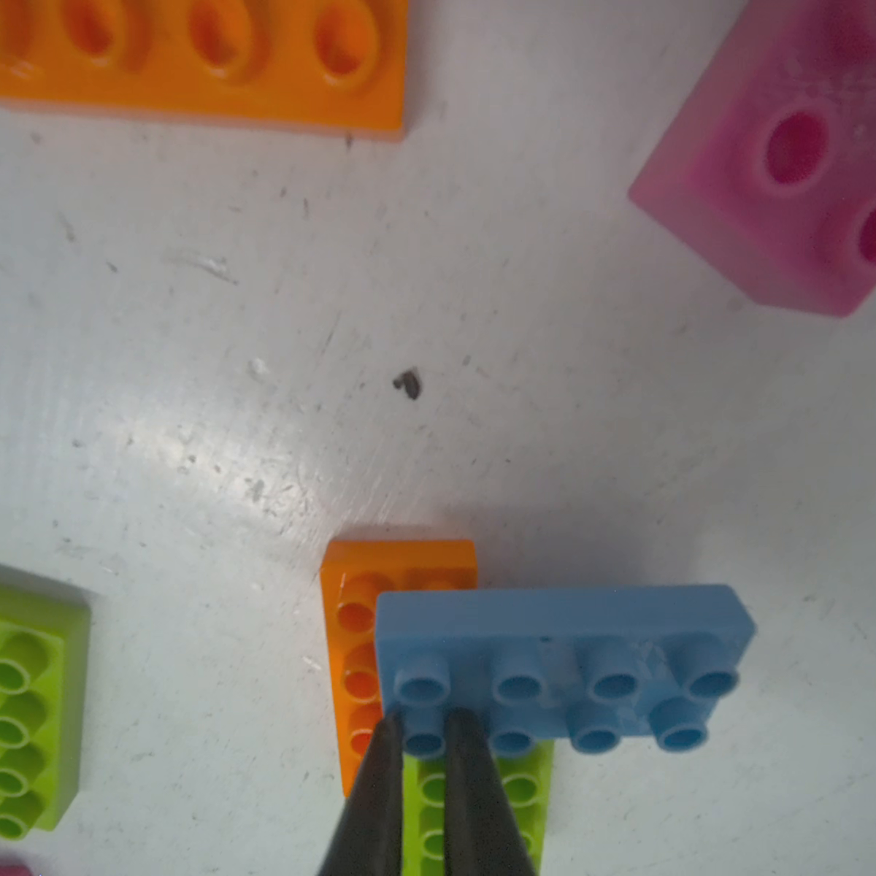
Operator: Length of the blue brick located at (592, 667)? In inches, please.
Robot: ~2.5 inches
Operator: What would you say the width of the blue brick located at (592, 667) is? In inches, please.
Robot: ~1.1 inches
Operator: Can you tell me which is farther away, the orange brick located at (276, 62) or the blue brick located at (592, 667)?
Robot: the blue brick
